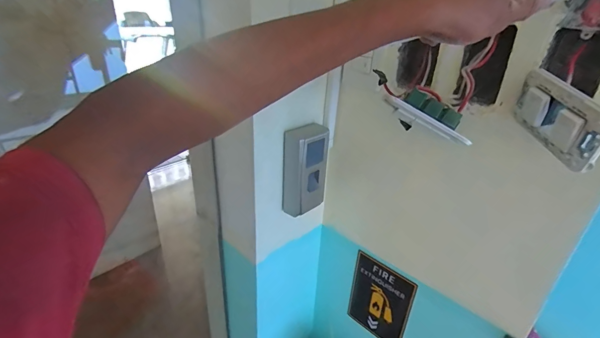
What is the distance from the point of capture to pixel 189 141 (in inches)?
9.09

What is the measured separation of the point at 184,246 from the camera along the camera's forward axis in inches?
80.72

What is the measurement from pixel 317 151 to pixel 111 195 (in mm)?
350

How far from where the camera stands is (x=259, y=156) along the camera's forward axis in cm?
48.8

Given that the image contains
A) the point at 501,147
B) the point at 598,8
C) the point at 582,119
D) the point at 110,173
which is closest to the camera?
the point at 110,173

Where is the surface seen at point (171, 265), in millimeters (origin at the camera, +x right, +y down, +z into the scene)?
(-814, 611, 1998)

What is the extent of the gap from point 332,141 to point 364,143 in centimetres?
6.3

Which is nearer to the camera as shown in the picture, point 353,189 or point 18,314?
point 18,314

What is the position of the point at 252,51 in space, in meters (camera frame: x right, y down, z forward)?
(-0.031, -0.077, 0.206)

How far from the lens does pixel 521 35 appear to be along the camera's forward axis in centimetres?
35.2

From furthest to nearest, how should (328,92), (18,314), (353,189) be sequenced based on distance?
(353,189) > (328,92) > (18,314)

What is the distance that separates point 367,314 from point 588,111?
535 mm

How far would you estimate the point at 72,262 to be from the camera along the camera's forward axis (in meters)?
0.174

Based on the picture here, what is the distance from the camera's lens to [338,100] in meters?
0.543

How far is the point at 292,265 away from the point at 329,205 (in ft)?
0.502

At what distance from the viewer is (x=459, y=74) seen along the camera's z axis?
41.0 cm

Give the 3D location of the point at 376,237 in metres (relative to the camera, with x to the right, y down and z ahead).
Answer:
(0.143, 0.129, 0.588)

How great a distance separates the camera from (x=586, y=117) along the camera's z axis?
279 millimetres

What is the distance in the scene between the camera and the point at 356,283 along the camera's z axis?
0.652 metres

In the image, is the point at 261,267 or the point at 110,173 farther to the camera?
the point at 261,267

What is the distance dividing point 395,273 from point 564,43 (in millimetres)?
423

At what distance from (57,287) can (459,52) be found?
45.8 centimetres

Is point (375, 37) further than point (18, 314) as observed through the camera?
Yes
